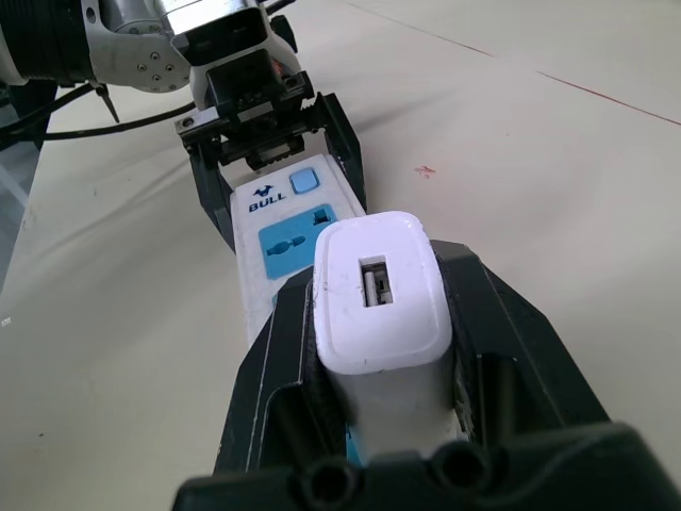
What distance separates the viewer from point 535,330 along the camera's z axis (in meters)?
0.063

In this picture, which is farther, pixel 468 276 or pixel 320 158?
pixel 320 158

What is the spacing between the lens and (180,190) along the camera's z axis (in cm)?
29.6

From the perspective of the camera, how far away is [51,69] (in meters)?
0.240

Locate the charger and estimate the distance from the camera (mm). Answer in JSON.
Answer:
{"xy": [378, 293], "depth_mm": 76}

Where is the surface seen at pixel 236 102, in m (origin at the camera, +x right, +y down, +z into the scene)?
(-0.051, -0.079, 0.218)

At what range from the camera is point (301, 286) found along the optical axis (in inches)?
3.44

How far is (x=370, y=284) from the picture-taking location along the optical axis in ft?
0.253

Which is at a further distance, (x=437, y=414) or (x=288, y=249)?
(x=288, y=249)

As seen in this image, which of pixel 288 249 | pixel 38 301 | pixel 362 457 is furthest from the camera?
pixel 38 301

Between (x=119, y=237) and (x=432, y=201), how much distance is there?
7.75 inches

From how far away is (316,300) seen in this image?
7.5cm

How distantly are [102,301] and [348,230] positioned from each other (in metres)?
0.197

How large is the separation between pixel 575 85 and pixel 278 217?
0.752ft

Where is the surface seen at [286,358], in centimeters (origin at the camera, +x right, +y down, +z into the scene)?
(-0.8, 1.6, 6.6)

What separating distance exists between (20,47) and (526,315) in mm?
288

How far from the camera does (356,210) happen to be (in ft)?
0.593

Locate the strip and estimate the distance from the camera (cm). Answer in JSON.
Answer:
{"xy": [282, 228], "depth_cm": 18.1}

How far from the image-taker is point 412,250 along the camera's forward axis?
7.9cm
